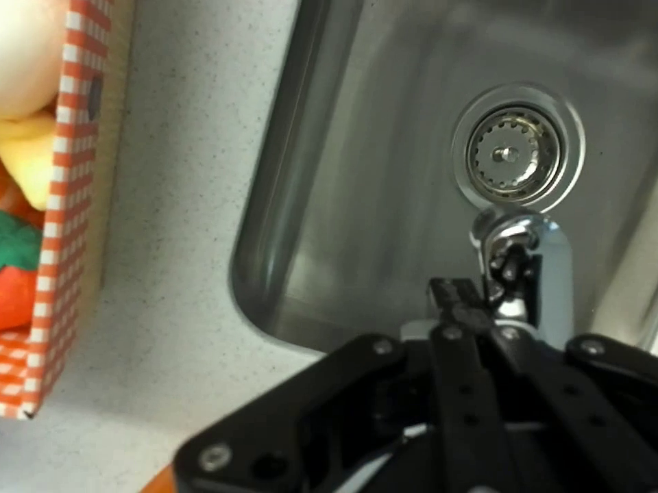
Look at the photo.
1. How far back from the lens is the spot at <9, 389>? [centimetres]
21.3
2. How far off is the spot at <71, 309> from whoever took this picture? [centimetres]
22.9
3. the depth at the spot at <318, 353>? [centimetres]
31.1
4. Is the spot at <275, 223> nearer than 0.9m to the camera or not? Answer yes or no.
Yes
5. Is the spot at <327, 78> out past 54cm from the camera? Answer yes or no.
No
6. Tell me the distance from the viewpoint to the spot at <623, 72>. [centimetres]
40.1
